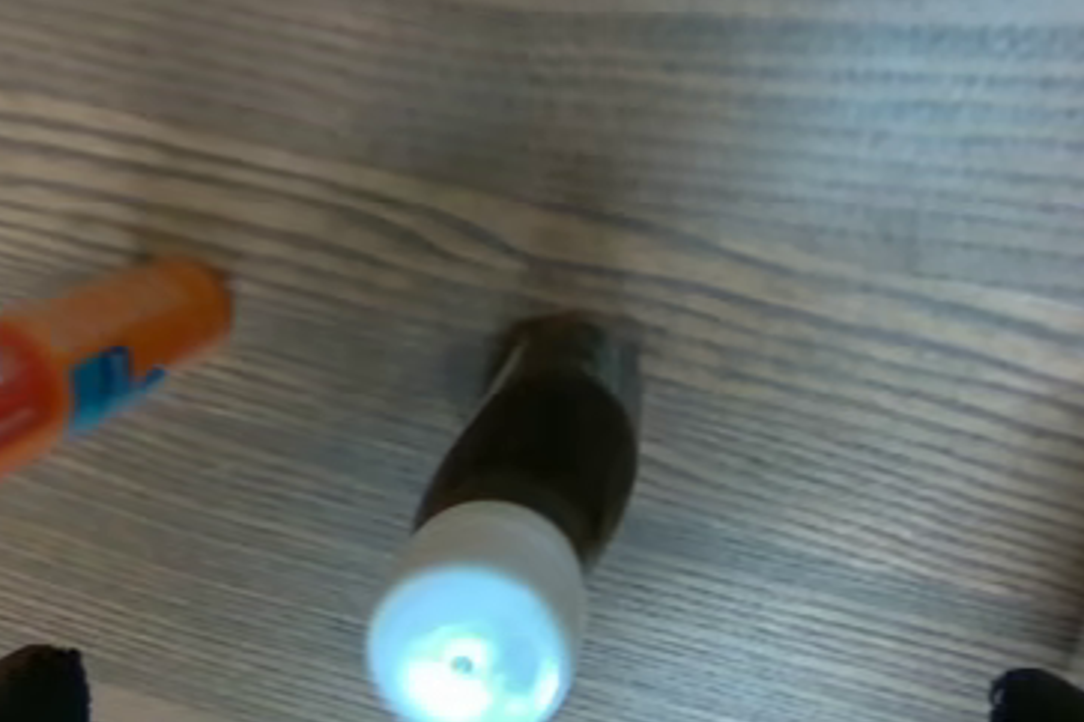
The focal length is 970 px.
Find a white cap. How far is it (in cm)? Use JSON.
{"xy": [479, 613], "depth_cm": 12.8}
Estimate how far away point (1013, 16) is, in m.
0.201
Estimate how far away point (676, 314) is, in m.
0.227
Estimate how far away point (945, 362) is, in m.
0.221
